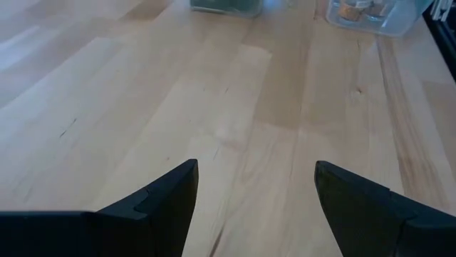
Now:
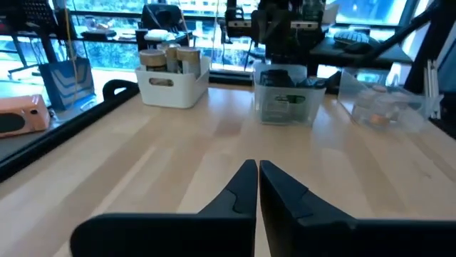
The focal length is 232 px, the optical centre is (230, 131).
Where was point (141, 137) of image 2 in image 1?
[31, 13]
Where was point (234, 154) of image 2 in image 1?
[129, 42]
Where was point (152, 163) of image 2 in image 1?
[24, 45]
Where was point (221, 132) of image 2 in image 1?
[134, 15]
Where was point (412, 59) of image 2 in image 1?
out of view
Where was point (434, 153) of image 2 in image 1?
[398, 64]
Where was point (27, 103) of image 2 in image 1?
out of view
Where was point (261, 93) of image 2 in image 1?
out of view
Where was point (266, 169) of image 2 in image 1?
on the gripper
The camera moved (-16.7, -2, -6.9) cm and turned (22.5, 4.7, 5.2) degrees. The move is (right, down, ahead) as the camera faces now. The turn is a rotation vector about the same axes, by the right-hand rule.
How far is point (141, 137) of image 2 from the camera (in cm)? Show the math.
Same point in image 1: (31, 13)
Lens distortion: small
Corrected for the turn = (31, 13) rotated by (-22.5, -4.7, -5.2) degrees = (12, 126)
Disparity in x = 12 − 141 = -129 px
Pixels from centre = 12 − 230 = -218 px
Depth = (focal length × move right − pixels from centre × move ahead) / disparity = (232 × (-16.7) − (-218) × (-6.9)) / (-129) = (-3874.4 − 1504.2) / (-129) = -5378.6 / (-129) = 41.7 cm
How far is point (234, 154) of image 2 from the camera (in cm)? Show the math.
Same point in image 1: (129, 42)
Lens distortion: small
Corrected for the turn = (129, 42) rotated by (-22.5, -4.7, -5.2) degrees = (109, 146)
Disparity in x = 109 − 234 = -125 px
Pixels from centre = 109 − 230 = -121 px
Depth = (focal length × move right − pixels from centre × move ahead) / disparity = (232 × (-16.7) − (-121) × (-6.9)) / (-125) = (-3874.4 − 834.9) / (-125) = -4709.3 / (-125) = 37.7 cm
